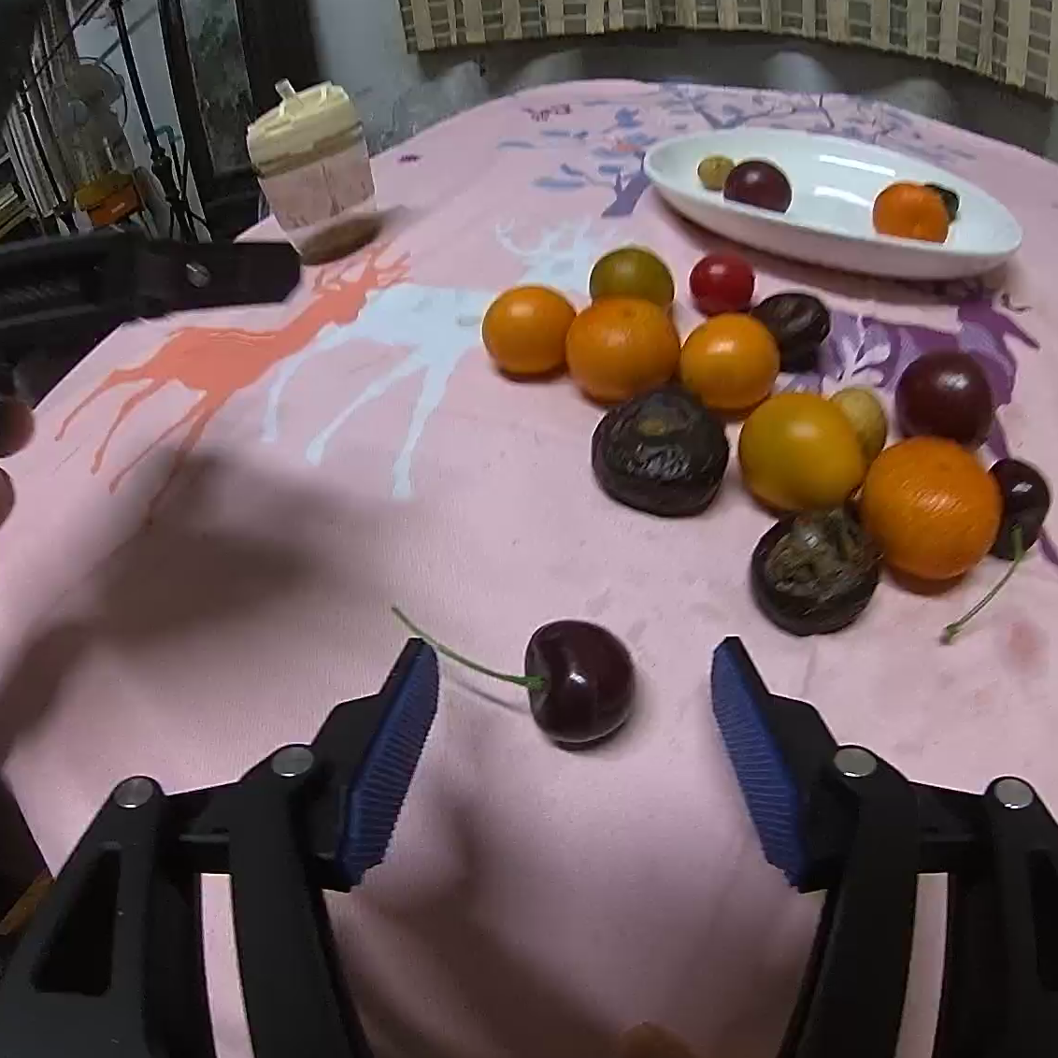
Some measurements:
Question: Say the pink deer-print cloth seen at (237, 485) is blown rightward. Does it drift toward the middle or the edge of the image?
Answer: the middle

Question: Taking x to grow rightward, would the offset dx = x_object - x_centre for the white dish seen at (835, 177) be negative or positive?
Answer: positive

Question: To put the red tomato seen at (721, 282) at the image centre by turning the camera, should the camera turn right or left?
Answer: right

